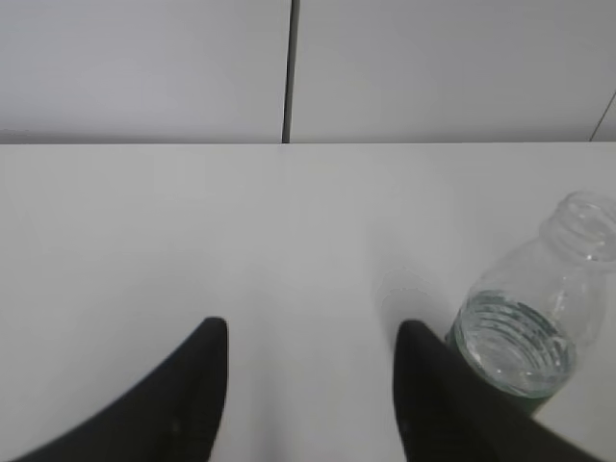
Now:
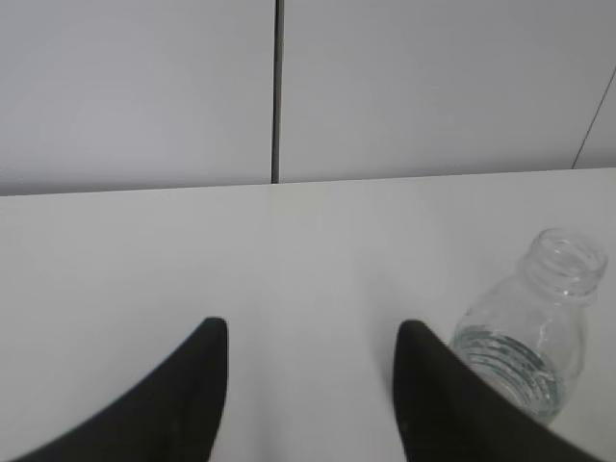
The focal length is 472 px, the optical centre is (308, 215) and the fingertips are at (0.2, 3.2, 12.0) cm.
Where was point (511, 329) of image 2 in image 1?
[526, 296]
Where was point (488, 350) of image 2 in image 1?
[499, 316]
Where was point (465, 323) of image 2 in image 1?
[479, 287]
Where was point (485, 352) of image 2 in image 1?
[496, 317]
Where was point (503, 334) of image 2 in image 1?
[517, 300]
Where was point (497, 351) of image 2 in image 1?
[508, 317]
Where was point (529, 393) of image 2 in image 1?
[539, 359]
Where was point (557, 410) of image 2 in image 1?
[567, 377]
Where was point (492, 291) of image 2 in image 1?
[510, 255]
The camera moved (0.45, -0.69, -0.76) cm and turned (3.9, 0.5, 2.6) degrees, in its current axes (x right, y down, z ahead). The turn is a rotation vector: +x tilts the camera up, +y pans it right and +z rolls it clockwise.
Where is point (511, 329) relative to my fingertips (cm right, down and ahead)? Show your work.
Same point in image 1: (526, 296)
Lens distortion: small
With the camera's turn undone = (526, 296) rotated by (-3.9, -0.5, -2.6) degrees = (528, 319)
Parallax in x = 528 - 511 = 17 px
Pixels from centre = 528 - 308 = 220 px
Depth = (focal length * move right - pixels from centre * move ahead) / parallax = (472 * 0.45 - 220 * (-0.76)) / 17 = (212.4 - (-167.2)) / 17 = 379.6 / 17 = 22.3 cm
Right of the camera = (x - centre x) * depth / focal length = (511 - 308) * 22.3 / 472 = 9.6 cm
Down from the camera = (y - centre y) * depth / focal length = (329 - 215) * 22.3 / 472 = 5.4 cm
Offset = (right, down, depth) - fingertips = (9.6, 5.4, 22.3) - (0.2, 3.2, 12.0) = (9.4, 2.2, 10.3) cm
Is that point where the fingertips would close? no
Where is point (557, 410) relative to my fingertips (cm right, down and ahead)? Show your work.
Same point in image 1: (567, 377)
Lens distortion: small
With the camera's turn undone = (567, 377) rotated by (-3.9, -0.5, -2.6) degrees = (576, 401)
Parallax in x = 576 - 557 = 19 px
Pixels from centre = 576 - 308 = 268 px
Depth = (focal length * move right - pixels from centre * move ahead) / parallax = (472 * 0.45 - 268 * (-0.76)) / 19 = (212.4 - (-203.68)) / 19 = 416.08 / 19 = 21.9 cm
Right of the camera ~ 11.4 cm
Down from the camera ~ 9.0 cm
Offset = (right, down, depth) - fingertips = (11.4, 9.0, 21.9) - (0.2, 3.2, 12.0) = (11.2, 5.8, 9.9) cm
Is that point where the fingertips would close? no
